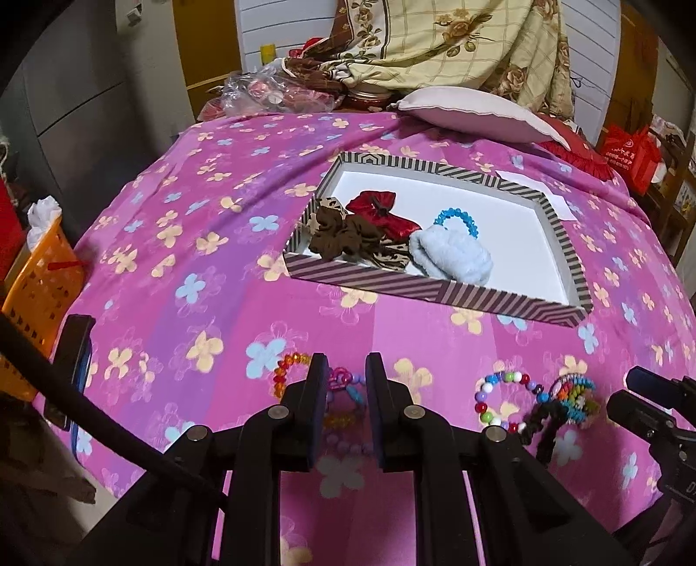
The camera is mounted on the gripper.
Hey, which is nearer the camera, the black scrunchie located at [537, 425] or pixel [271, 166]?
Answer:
black scrunchie located at [537, 425]
